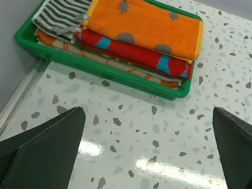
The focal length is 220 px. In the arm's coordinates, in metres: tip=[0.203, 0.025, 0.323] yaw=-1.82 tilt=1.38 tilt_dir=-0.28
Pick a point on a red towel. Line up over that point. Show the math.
Red towel: at (130, 52)
Going straight down, the gripper lands at: (118, 172)
Error right in the picture ≈ 0.001 m
Error up in the picture ≈ 0.221 m
Picture right, in the arm's axes = (cos(yaw), sin(yaw)) = (cos(-1.82), sin(-1.82)) = (-0.247, -0.969)
Picture up, in the arm's axes = (-sin(yaw), cos(yaw)) = (0.969, -0.247)
Move = error right × picture right + error up × picture up = 0.001 × (-0.247, -0.969) + 0.221 × (0.969, -0.247) = (0.214, -0.056) m
Target = tip + move = (0.203, 0.025) + (0.214, -0.056) = (0.417, -0.031) m
Length of the move = √(0.214² + (-0.056)²) = 0.221 m
Lined up already (within 0.02 m)? 0.221 ≥ 0.02, so no
